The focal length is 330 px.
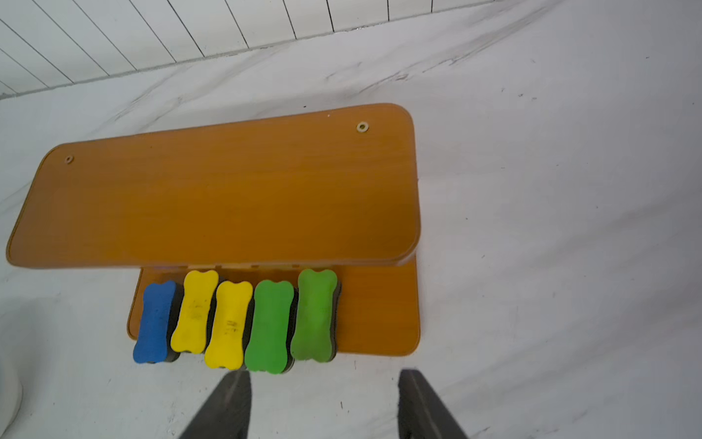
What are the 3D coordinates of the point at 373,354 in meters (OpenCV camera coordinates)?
(0.018, 0.108, 0.297)

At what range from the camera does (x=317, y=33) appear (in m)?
0.475

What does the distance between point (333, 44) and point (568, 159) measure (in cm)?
30.9

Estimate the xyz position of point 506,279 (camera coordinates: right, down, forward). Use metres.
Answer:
(0.134, 0.048, 0.307)

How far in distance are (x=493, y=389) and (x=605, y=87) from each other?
0.304m

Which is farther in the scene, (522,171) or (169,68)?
(169,68)

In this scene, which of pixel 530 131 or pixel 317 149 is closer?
pixel 317 149

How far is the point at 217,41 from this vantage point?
48.3 centimetres

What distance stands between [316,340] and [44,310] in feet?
1.135

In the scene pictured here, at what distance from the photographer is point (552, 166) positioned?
0.337 meters

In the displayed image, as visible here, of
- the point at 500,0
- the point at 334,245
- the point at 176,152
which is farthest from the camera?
the point at 500,0

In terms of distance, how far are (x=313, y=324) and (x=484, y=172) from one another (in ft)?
0.712

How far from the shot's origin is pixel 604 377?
10.74 inches

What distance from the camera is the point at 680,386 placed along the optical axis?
10.44 inches

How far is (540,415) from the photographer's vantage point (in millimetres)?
270

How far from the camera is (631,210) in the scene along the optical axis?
312 mm

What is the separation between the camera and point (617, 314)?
286 millimetres

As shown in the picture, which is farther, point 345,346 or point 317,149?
point 345,346

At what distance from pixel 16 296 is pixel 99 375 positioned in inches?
6.86

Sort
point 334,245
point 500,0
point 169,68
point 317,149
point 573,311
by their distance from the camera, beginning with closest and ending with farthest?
point 334,245 → point 317,149 → point 573,311 → point 500,0 → point 169,68

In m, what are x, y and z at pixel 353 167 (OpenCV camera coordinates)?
(0.001, -0.030, 0.202)

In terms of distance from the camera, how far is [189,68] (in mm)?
477
